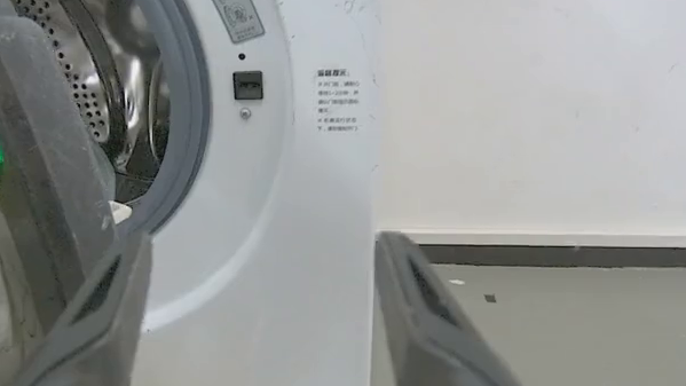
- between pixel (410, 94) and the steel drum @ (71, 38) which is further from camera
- Pixel (410, 94) is the more distant one.
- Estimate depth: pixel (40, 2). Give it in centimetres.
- The camera is 77 centimetres from pixel (40, 2).
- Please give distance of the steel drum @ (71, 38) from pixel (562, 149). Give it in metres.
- They're about 0.79 metres apart.
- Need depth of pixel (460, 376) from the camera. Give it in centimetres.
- I'd estimate 8 centimetres.
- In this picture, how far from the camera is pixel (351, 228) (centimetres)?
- Roughly 46 centimetres.
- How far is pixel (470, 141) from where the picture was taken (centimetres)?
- Looks like 98 centimetres.
